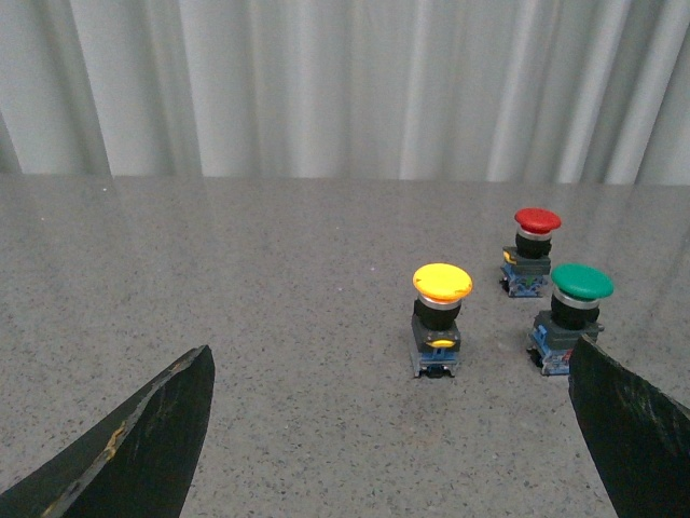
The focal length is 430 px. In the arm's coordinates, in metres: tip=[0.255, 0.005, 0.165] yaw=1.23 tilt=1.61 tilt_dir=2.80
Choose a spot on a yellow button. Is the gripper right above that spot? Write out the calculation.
Yellow button: pixel (442, 283)
Going straight down, the gripper lands: below the image
Gap right in the image ≈ 0.055 m
Gap up in the image ≈ 0.160 m
Image right, in the arm's axes = (cos(yaw), sin(yaw)) = (cos(1.23), sin(1.23)) = (0.334, 0.942)
Image up, in the arm's axes = (-sin(yaw), cos(yaw)) = (-0.942, 0.334)
Move = gap right * image right + gap up * image up = 0.055 * (0.334, 0.942) + 0.160 * (-0.942, 0.334) = (-0.132, 0.105) m
Target = tip + move = (0.255, 0.005) + (-0.132, 0.105) = (0.123, 0.110) m
Length of the move = sqrt((-0.132)^2 + 0.105^2) = 0.169 m
Lined up (within 0.02 m)? 0.169 >= 0.02, so no
